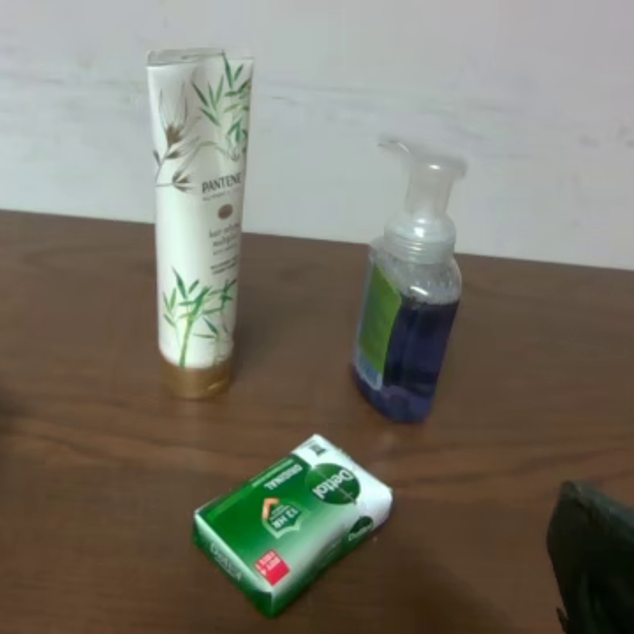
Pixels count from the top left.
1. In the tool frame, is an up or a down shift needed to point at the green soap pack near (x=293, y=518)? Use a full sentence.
For pointing at the green soap pack near (x=293, y=518), the required vertical shift in the gripper frame is down.
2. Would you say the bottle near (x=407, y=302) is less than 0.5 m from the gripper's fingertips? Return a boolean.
true
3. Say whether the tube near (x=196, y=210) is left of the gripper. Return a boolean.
true
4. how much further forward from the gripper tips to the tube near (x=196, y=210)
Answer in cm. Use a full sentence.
For the fingertips to be even with the tube near (x=196, y=210), the arm must advance 23.7 cm.
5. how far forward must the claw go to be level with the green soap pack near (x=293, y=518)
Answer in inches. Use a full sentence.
The fingertips would draw even with the green soap pack near (x=293, y=518) after a forward move of 5.1 in.
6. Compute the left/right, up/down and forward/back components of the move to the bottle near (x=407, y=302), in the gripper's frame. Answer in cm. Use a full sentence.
In the end effector's own frame, reaching the bottle near (x=407, y=302) takes a move of 8.0 cm to the right, 6.0 cm down and 23.3 cm forward.
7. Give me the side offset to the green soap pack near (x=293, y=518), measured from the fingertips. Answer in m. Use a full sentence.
The side offset from the fingertips to the green soap pack near (x=293, y=518) works out to 0.012 m to the right.
